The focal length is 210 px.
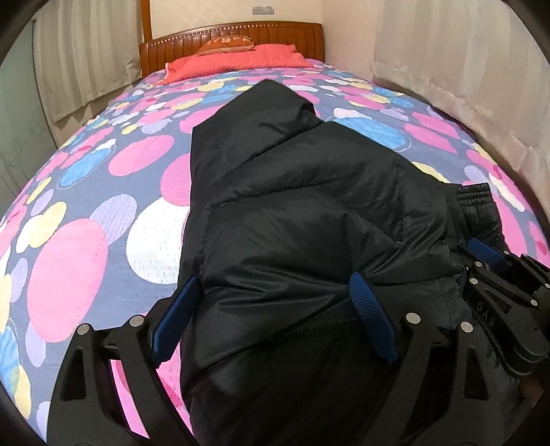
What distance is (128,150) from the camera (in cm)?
31.6

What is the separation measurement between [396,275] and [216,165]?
5.03 inches

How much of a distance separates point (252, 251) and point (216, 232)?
25 millimetres

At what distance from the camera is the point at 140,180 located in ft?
0.810

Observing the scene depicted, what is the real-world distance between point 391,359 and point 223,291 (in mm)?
79

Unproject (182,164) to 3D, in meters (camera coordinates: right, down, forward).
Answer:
(-0.129, -0.080, 0.266)

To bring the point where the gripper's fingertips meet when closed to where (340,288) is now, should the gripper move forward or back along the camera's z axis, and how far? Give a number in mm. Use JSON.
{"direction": "back", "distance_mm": 29}

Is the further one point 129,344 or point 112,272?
point 112,272

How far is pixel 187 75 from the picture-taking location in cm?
91.2

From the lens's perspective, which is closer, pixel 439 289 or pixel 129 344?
pixel 129 344

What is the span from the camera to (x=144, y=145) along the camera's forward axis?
32.3cm

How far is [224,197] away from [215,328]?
70 millimetres

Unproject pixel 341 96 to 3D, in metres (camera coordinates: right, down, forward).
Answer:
(0.187, -0.357, 0.502)

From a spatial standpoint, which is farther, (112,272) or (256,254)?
(112,272)

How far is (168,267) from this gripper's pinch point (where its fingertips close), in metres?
0.098

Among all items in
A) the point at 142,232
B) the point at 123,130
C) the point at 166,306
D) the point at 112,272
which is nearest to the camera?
the point at 166,306

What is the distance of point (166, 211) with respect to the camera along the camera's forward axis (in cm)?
20.8

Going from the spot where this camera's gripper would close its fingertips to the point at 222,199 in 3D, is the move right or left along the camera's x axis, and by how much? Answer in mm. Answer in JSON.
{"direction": "left", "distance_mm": 30}

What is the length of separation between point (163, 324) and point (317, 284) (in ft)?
0.236

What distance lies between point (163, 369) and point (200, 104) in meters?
0.559

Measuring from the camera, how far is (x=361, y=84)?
0.694 meters

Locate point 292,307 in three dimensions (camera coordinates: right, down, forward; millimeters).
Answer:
(8, 40, 93)

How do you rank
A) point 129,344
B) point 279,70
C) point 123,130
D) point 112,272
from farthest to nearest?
point 279,70
point 123,130
point 112,272
point 129,344

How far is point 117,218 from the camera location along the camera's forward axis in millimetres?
201

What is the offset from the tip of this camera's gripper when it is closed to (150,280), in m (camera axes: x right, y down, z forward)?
(-0.107, 0.015, 0.023)

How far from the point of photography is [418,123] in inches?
15.70

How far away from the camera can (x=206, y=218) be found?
0.120 metres
